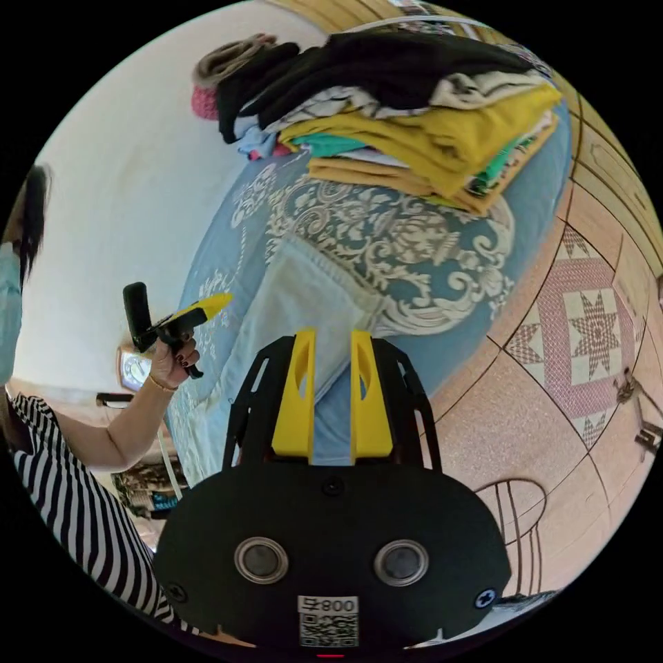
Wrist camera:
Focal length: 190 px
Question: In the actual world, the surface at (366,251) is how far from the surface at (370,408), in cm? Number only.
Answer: 17.6

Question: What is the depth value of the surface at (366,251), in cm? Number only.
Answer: 19.7

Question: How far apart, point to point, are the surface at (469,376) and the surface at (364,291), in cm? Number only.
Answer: 50.8

